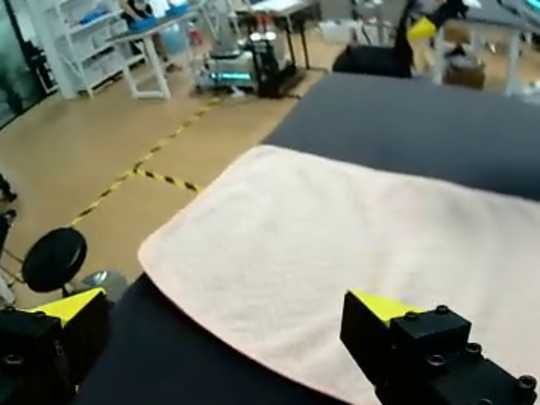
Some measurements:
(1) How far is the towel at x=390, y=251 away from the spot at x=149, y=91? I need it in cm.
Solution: approx. 291.0 cm
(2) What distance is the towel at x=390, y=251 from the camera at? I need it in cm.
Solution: approx. 37.9 cm
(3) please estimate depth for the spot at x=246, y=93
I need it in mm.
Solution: approx. 2423 mm
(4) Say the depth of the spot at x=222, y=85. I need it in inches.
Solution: approx. 97.1 in
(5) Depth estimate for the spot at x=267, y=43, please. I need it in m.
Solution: approx. 2.215 m
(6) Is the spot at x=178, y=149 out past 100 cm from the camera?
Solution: yes
